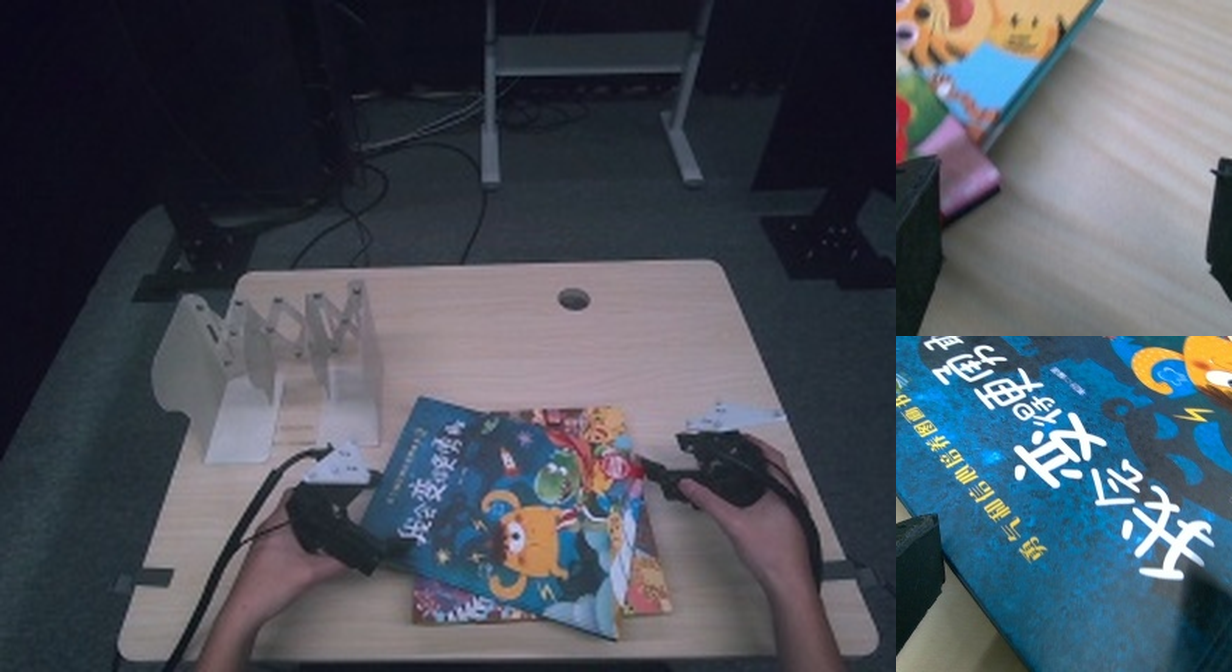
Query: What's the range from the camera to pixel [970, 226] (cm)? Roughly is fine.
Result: approx. 14 centimetres
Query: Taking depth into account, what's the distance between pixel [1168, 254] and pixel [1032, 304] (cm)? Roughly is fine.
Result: approx. 4 centimetres
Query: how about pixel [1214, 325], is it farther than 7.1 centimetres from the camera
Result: yep
